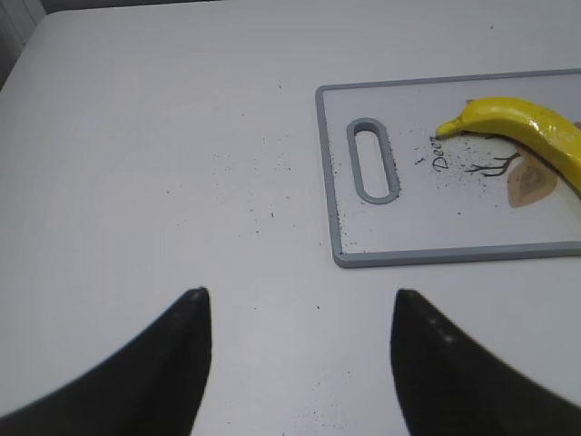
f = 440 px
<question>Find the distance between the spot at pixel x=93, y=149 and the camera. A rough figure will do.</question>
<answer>about 469 mm</answer>
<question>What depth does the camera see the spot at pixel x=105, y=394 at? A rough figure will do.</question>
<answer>about 71 mm</answer>
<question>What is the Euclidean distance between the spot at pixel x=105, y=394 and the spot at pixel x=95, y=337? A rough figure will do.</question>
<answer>about 311 mm</answer>
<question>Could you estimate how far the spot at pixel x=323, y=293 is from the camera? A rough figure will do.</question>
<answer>about 360 mm</answer>
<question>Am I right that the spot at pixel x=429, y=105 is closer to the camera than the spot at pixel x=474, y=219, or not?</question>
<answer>no</answer>
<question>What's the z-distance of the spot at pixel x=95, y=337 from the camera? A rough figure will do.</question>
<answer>about 348 mm</answer>
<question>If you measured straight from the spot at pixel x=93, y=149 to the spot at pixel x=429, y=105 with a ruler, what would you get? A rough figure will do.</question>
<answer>about 357 mm</answer>
